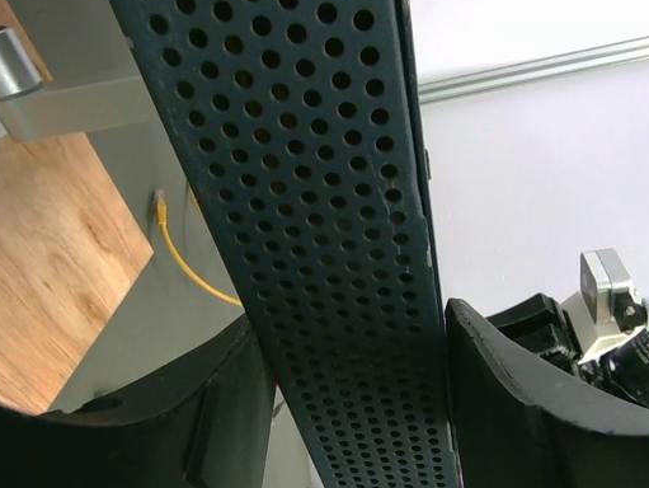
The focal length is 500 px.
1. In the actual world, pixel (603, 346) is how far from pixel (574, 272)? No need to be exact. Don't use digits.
twenty-three inches
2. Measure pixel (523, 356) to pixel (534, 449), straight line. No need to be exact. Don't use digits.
one inch
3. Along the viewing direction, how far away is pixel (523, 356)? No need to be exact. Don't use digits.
four inches
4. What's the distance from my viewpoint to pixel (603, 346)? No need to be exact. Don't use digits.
thirteen inches
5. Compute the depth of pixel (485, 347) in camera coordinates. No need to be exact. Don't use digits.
four inches
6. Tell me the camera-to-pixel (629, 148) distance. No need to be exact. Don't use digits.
thirty-four inches
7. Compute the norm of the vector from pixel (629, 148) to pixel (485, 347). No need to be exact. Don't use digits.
thirty-seven inches
